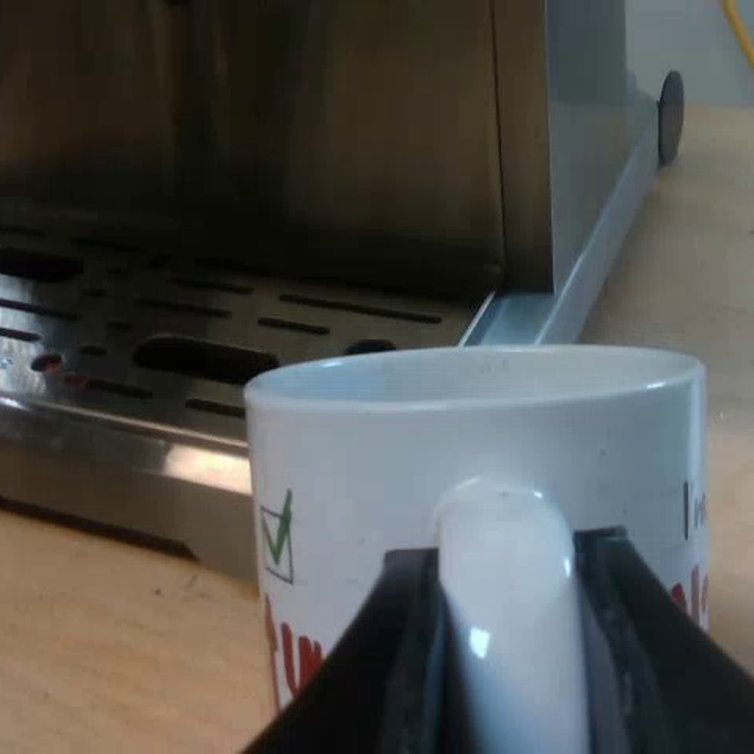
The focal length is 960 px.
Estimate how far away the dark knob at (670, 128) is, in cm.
52.6
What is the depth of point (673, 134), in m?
0.540
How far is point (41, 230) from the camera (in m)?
0.422
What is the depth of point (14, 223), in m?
0.428
